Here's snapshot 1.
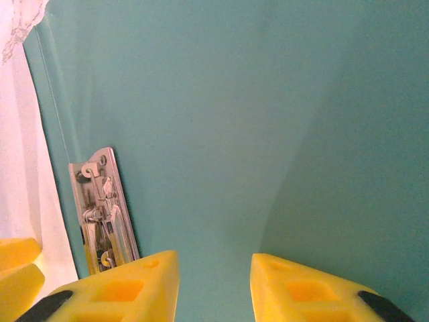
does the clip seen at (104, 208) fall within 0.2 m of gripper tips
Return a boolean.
True
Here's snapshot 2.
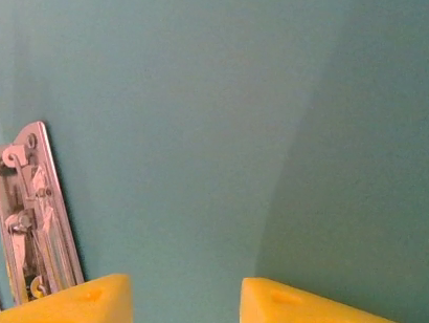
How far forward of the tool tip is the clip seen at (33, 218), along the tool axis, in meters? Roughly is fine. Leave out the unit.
0.06
